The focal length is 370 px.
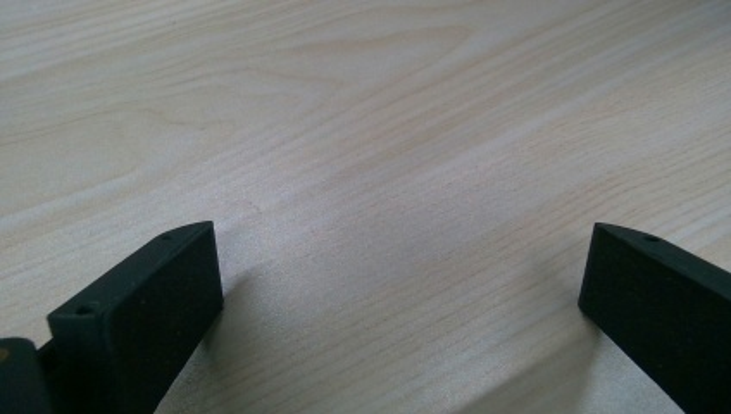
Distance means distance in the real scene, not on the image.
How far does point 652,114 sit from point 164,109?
219mm

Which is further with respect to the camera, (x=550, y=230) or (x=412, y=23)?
(x=412, y=23)

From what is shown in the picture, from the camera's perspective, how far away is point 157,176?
0.15m

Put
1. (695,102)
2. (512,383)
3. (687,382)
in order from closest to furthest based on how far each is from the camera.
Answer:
(687,382) < (512,383) < (695,102)

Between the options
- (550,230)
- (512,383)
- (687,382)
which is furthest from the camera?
(550,230)

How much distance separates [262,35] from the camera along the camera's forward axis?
0.622ft

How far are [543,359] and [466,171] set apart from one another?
7.3 centimetres

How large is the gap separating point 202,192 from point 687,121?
20.9cm

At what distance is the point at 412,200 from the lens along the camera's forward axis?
145mm

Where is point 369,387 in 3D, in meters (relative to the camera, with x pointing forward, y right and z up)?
(0.115, 0.002, -0.056)

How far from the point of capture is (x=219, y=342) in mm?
121

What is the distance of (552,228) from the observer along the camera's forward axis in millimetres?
140

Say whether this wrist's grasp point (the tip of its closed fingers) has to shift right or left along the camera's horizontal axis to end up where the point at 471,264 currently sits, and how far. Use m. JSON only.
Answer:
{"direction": "right", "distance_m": 0.028}

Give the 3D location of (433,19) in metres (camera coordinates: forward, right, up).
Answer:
(0.195, 0.037, 0.098)

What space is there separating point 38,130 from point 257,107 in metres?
0.10

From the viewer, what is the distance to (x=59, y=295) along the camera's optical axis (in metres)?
0.13

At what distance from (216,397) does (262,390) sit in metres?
0.01

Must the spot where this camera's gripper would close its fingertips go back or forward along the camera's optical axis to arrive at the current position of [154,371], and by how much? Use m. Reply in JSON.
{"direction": "back", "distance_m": 0.043}

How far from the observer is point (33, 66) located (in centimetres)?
18.0

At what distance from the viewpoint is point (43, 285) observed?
130 millimetres

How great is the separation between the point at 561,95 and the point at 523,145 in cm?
3.7

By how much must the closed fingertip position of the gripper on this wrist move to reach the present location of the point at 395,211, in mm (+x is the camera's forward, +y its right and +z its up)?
(31, 2, 5)

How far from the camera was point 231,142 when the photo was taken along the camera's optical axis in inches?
6.23

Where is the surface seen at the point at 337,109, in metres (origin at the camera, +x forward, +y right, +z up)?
(0.167, -0.012, 0.043)

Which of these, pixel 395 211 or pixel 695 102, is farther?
pixel 695 102

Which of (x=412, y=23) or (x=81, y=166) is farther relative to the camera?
(x=412, y=23)

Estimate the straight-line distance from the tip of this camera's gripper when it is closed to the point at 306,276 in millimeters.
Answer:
40
